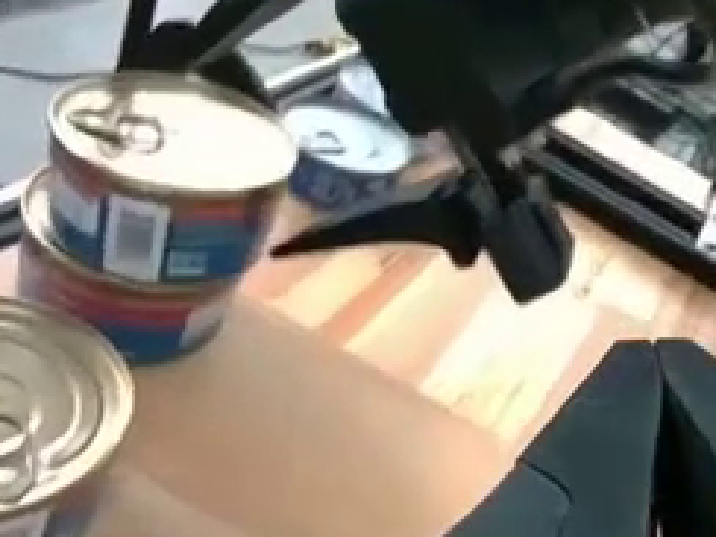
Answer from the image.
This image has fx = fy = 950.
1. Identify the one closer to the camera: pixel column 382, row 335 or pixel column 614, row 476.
It's pixel column 614, row 476.
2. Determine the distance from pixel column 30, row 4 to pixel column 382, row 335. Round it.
It comes to 223 cm.
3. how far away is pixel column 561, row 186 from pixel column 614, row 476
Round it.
Roughly 65 cm.
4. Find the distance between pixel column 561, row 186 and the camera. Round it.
Close to 70 cm.
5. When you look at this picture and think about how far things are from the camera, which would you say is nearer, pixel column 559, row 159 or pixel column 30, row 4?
I'd say pixel column 559, row 159.
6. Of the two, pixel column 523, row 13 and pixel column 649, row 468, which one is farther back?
Pixel column 523, row 13 is more distant.
